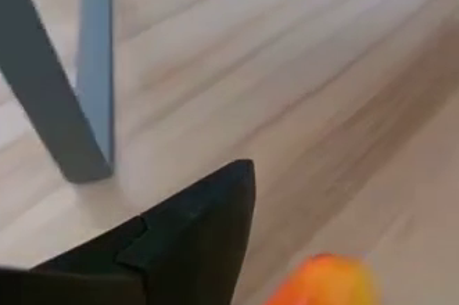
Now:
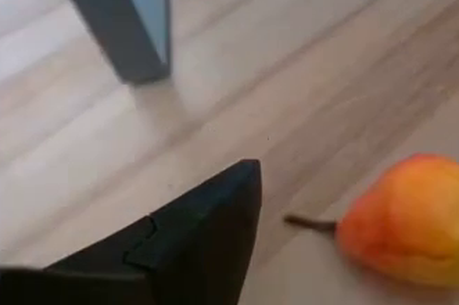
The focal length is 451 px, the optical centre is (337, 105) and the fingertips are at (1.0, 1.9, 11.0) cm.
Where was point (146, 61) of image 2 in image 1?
[90, 160]
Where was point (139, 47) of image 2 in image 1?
[83, 147]
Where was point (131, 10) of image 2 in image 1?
[76, 108]
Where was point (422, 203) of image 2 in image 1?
[322, 297]
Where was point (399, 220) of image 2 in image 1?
out of view
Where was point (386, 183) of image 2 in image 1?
[295, 280]
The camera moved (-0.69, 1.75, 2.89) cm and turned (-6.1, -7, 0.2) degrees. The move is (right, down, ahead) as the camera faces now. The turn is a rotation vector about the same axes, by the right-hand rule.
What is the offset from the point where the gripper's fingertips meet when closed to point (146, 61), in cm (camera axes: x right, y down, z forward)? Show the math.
Same point in image 1: (90, 160)
Lens distortion: small
With the camera's turn undone = (90, 160) rotated by (6.1, 7, -0.2) degrees = (159, 111)
Shift in y = 111 − 61 = 50 px
Pixels from centre = 111 − 105 = 6 px
Depth = (focal length × move down − pixels from centre × move ahead) / shift = (451 × 1.75 − 6 × 2.89) / 50 = (789.25 − 17.34) / 50 = 771.91 / 50 = 15.4 cm
Right of the camera = (x − centre x) × depth / focal length = (146 − 337) × 15.4 / 451 = -6.5 cm
Down from the camera = (y − centre y) × depth / focal length = (61 − 105) × 15.4 / 451 = -1.5 cm
From the fingertips = (right, down, depth) − fingertips = (-6.5, -1.5, 15.4) − (1.0, 1.9, 11.0) = (-7.5, -3.4, 4.4) cm
Would the fingertips close on that exact spot? no
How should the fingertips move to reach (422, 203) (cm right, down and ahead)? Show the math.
Same point in image 1: (322, 297)
Lens distortion: small
With the camera's turn undone = (322, 297) rotated by (6.1, 7, -0.2) degrees = (377, 243)
Shift in x = 377 − 422 = -45 px
Pixels from centre = 377 − 337 = 40 px
Depth = (focal length × move right − pixels from centre × move ahead) / shift = (451 × (-0.69) − 40 × 2.89) / (-45) = (-311.19 − 115.6) / (-45) = -426.79 / (-45) = 9.5 cm
Right of the camera = (x − centre x) × depth / focal length = (422 − 337) × 9.5 / 451 = 1.8 cm
Down from the camera = (y − centre y) × depth / focal length = (203 − 105) × 9.5 / 451 = 2.1 cm
From the fingertips = (right, down, depth) − fingertips = (1.8, 2.1, 9.5) − (1.0, 1.9, 11.0) = (0.8, 0.2, -1.5) cm
Would the fingertips close on that exact spot? yes
